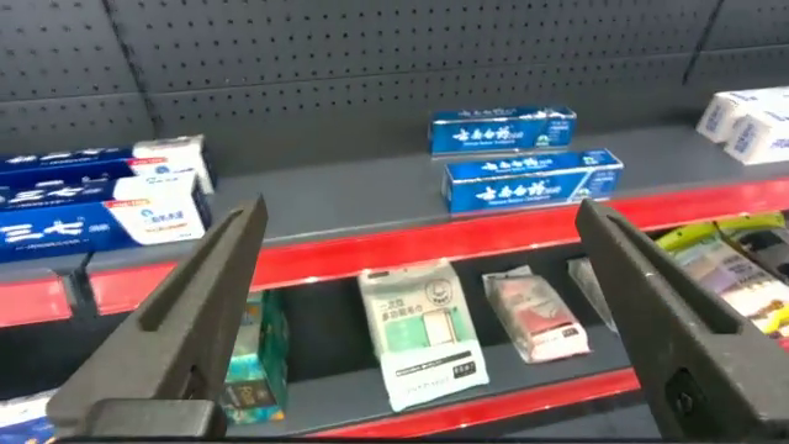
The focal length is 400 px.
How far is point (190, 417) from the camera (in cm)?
6.3
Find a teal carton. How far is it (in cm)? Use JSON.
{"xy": [253, 401], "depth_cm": 59.9}
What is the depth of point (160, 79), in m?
0.555
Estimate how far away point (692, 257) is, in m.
0.866
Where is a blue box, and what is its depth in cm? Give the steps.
Position in the image: (551, 178)
Opposite edges: (531, 155), (535, 204)
Apparent span = sqrt((535 - 531)^2 + (204 - 155)^2) = 49 px
Actual span ≈ 5.1 cm
Depth = focal length * actual span / apparent span = 400 * 5.1 / 49 = 41.6 cm
